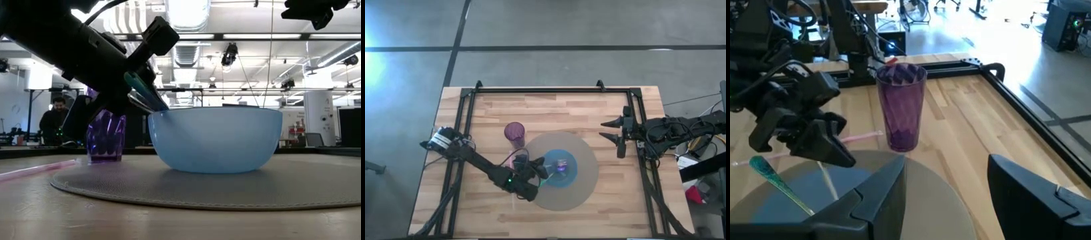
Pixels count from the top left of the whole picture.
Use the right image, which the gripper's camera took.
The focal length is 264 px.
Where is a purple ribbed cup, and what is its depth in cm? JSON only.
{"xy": [901, 105], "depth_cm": 45.2}
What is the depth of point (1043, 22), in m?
4.034
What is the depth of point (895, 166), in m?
0.093
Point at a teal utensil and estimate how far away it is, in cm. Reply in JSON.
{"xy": [780, 185], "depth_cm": 35.7}
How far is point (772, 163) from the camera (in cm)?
48.9
